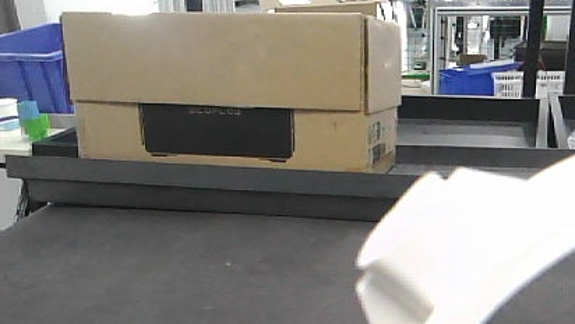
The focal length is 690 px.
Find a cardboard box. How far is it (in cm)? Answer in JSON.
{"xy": [205, 88], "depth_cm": 101.1}
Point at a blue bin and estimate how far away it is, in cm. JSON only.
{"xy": [20, 63], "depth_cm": 165.3}
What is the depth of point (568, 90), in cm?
187.3
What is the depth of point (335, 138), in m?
1.004
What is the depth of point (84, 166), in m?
1.065
